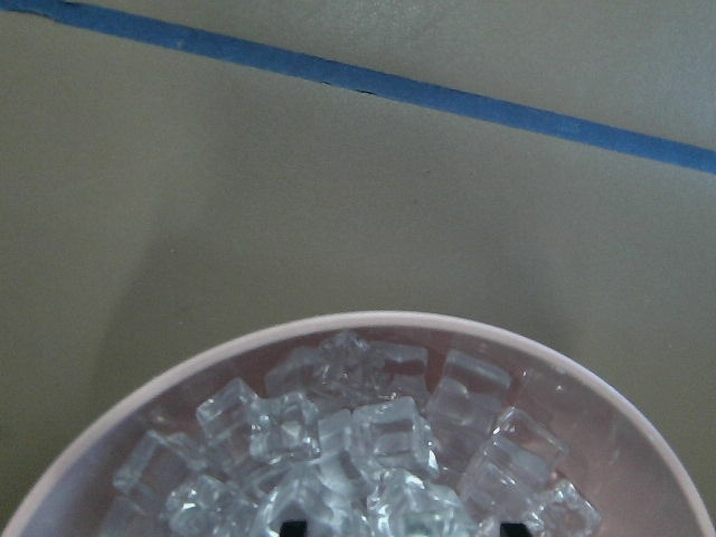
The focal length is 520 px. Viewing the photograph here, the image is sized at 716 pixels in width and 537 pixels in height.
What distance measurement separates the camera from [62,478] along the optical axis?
0.398 feet

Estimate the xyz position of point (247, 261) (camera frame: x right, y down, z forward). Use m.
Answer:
(-0.047, -0.002, 0.219)

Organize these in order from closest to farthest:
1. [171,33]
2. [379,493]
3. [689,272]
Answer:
1. [379,493]
2. [171,33]
3. [689,272]

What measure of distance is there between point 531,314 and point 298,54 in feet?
0.499

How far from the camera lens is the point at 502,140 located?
227 mm

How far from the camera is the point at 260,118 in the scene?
0.707 feet

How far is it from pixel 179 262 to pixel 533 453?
15.5cm

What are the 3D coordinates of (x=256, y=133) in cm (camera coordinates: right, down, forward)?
(-4.3, -5.6, 21.6)

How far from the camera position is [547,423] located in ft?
0.583

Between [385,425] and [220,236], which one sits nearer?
[385,425]

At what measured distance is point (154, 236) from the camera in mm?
214

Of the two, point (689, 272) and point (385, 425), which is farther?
point (689, 272)

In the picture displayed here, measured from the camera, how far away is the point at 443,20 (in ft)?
0.723

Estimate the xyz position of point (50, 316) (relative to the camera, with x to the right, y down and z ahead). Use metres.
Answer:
(-0.127, 0.020, 0.212)

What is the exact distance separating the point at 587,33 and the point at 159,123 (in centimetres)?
18.8

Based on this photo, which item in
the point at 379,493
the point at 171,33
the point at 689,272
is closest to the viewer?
the point at 379,493

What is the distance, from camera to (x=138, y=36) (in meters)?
0.209

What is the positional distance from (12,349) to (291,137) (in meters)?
0.144

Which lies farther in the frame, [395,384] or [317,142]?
[317,142]

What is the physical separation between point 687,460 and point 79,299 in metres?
0.285

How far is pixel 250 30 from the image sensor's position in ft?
0.698

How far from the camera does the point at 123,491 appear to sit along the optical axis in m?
0.168
